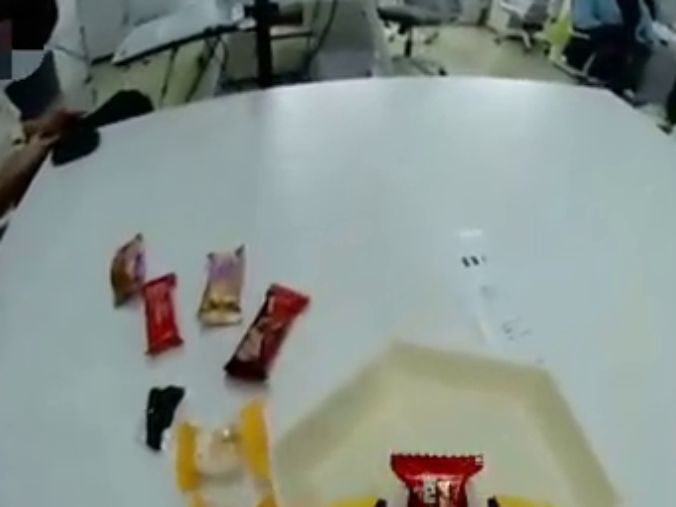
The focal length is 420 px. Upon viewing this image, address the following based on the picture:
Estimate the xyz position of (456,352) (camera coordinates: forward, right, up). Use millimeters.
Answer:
(275, 80, -68)

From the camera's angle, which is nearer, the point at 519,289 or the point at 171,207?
the point at 519,289

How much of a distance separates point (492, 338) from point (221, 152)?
422 mm

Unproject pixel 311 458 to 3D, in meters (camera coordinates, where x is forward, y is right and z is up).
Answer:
(0.253, -0.023, -0.132)

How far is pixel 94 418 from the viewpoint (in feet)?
0.93

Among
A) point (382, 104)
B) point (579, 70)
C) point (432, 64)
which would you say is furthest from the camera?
point (432, 64)

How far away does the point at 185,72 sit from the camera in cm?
313.0

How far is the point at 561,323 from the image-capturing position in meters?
0.33

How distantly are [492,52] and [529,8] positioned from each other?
73.7 cm

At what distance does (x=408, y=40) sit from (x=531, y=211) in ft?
8.11

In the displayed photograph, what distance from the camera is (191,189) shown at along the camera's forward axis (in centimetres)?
49.2

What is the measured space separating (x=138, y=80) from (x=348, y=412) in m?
3.78

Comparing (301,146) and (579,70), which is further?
(579,70)

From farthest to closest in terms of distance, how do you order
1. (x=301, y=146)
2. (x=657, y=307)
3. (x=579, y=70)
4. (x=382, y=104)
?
1. (x=579, y=70)
2. (x=382, y=104)
3. (x=301, y=146)
4. (x=657, y=307)

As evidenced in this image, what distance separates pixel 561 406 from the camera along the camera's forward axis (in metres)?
0.24

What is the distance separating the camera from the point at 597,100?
2.420 feet

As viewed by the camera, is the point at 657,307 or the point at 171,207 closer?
the point at 657,307

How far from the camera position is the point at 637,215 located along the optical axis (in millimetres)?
443

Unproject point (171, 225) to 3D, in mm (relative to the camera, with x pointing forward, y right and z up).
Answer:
(445, -186, 34)

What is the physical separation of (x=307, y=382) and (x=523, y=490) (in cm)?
17.2

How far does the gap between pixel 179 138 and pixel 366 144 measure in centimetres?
28.5

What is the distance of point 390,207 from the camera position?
1.470 feet

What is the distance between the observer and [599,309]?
0.34m
